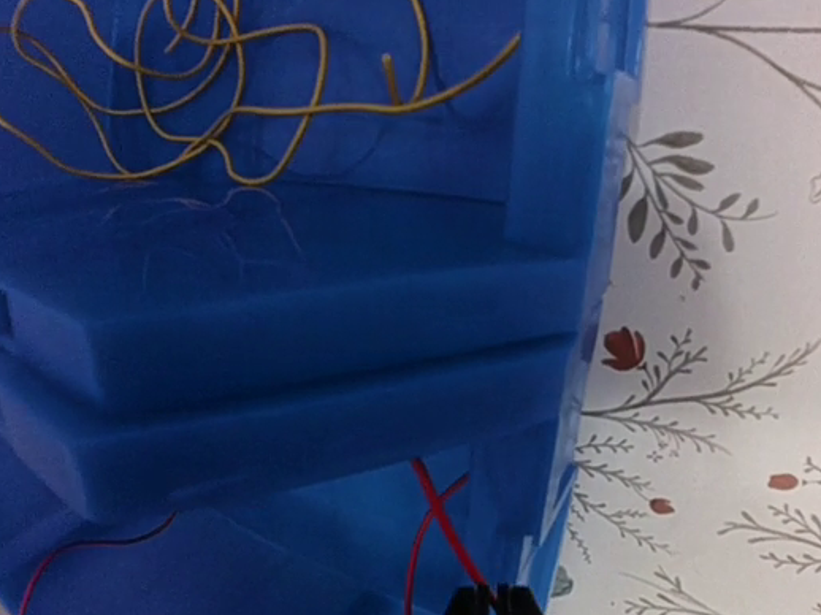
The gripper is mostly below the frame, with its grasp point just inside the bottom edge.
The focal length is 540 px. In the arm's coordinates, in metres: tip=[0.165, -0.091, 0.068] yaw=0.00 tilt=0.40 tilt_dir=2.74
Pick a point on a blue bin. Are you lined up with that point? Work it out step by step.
Blue bin: pixel (233, 357)
Spot straight below the gripper: (576, 449)
Offset right in the picture ≈ -0.015 m
Offset up in the picture ≈ 0.060 m
Picture right, in the arm's axes = (cos(yaw), sin(yaw)) = (cos(0.00), sin(0.00)) = (1.000, 0.000)
Picture up, in the arm's axes = (-sin(yaw), cos(yaw)) = (0.000, 1.000)
Move = offset right · picture right + offset up · picture up = -0.015 · (1.000, 0.000) + 0.060 · (0.000, 1.000) = (-0.015, 0.060) m
Target = tip + move = (0.165, -0.091) + (-0.015, 0.060) = (0.150, -0.031) m
Distance to move = √((-0.015)² + 0.060²) = 0.062 m
Lined up (within 0.02 m)? 0.062 ≥ 0.02, so no
